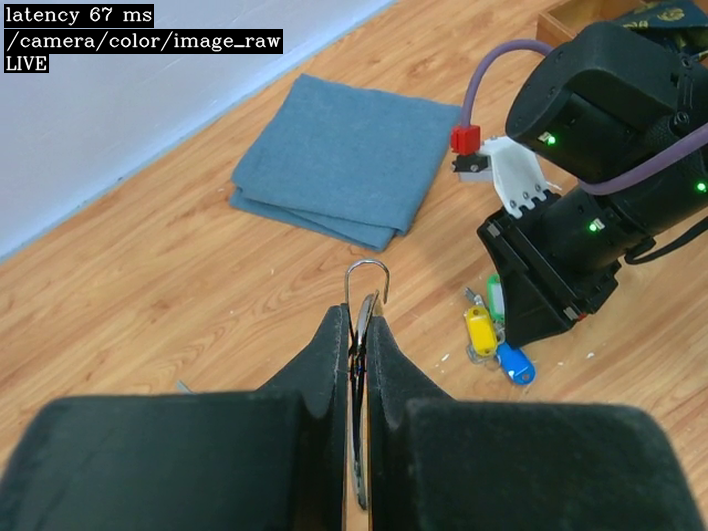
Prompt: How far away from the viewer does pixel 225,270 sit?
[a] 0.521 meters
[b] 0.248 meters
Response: [a] 0.521 meters

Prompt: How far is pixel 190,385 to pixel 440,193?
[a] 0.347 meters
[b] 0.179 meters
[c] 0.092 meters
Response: [a] 0.347 meters

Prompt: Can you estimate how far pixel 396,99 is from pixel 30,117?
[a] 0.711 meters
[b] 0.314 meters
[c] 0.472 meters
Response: [c] 0.472 meters

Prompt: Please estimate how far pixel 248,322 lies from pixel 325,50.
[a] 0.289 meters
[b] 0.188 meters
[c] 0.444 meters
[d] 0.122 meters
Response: [c] 0.444 meters

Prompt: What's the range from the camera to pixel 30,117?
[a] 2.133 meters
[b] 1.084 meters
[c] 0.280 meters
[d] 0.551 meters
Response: [d] 0.551 meters

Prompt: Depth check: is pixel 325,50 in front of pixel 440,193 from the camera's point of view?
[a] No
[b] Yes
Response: [a] No

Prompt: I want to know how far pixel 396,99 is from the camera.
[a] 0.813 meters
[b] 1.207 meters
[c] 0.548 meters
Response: [c] 0.548 meters

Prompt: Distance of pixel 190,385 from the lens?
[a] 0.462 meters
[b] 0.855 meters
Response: [a] 0.462 meters

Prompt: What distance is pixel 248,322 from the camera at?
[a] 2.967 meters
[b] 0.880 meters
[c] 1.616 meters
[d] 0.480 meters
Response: [d] 0.480 meters

